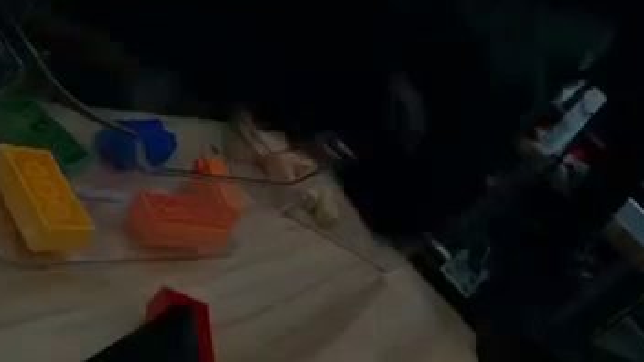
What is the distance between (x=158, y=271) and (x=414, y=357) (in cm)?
29.5

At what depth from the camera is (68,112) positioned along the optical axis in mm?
458

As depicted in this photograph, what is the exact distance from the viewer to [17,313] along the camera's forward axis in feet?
0.948

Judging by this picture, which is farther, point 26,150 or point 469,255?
point 469,255

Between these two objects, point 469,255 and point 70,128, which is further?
point 469,255

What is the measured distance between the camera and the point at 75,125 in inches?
17.80

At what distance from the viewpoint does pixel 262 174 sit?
2.131 feet

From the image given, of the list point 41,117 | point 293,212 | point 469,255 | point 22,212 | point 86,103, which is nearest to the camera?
point 22,212

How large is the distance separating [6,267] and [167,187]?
0.540ft

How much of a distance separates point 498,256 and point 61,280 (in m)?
0.556

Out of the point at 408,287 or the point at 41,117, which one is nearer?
the point at 41,117

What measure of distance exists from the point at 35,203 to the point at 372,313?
362 millimetres

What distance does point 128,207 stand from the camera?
0.421 metres

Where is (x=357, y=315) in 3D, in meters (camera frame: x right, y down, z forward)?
(0.034, 0.129, 0.562)

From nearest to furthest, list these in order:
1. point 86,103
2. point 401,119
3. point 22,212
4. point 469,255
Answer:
point 401,119 < point 22,212 < point 86,103 < point 469,255

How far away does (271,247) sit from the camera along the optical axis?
54.7 centimetres

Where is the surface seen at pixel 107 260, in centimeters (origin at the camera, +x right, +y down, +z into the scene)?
(-13.7, 5.1, 36.8)

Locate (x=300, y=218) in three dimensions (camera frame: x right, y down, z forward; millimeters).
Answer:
(-24, 41, 640)

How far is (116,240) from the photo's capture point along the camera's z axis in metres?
0.388

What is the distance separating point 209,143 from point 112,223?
0.241 metres

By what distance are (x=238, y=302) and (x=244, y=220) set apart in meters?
0.122

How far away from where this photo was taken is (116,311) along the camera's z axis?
340 millimetres

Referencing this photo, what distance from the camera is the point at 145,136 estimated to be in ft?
1.569
